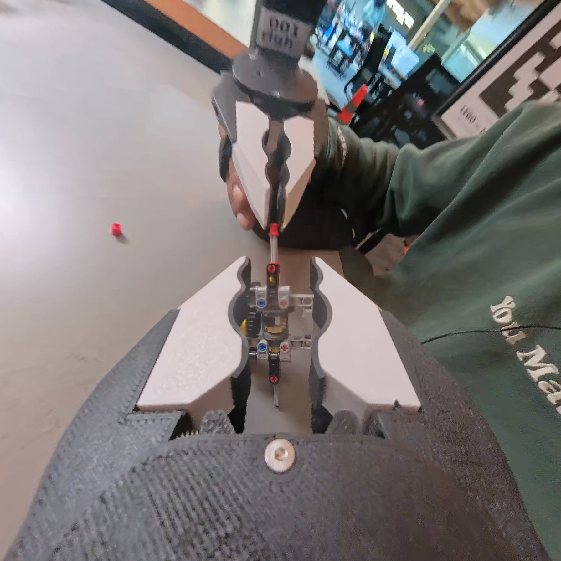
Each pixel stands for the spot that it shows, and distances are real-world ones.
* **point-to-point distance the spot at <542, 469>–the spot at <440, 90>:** 1224mm
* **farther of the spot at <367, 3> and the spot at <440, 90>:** the spot at <367, 3>
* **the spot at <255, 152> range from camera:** 182mm
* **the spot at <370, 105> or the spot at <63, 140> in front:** the spot at <63, 140>
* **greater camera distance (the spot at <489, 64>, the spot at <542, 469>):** the spot at <489, 64>
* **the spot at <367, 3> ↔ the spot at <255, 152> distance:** 6108mm
